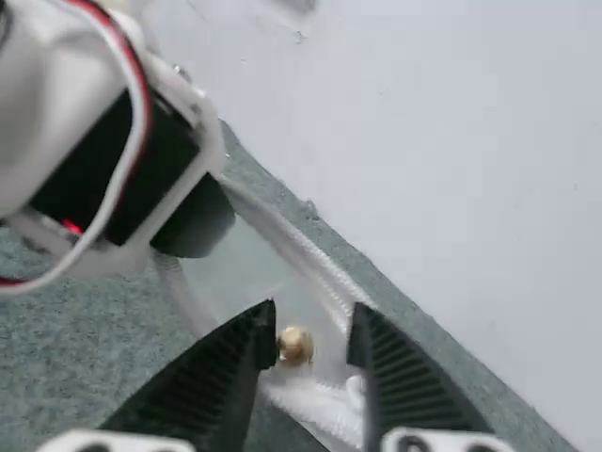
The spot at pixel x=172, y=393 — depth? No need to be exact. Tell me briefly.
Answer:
Somewhere near 9 centimetres.
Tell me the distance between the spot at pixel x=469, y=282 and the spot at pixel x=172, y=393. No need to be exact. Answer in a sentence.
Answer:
My estimate is 42 centimetres.
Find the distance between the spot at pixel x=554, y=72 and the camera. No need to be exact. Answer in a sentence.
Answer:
Its depth is about 37 centimetres.
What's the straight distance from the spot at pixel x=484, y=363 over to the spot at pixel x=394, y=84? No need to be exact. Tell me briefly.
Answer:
Around 32 centimetres, point to point.
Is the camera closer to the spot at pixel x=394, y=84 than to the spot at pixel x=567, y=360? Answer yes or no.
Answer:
no
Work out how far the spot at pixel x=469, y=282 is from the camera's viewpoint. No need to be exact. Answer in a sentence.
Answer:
It's roughly 45 centimetres from the lens.
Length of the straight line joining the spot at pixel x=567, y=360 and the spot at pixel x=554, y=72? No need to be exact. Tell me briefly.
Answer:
About 27 centimetres.
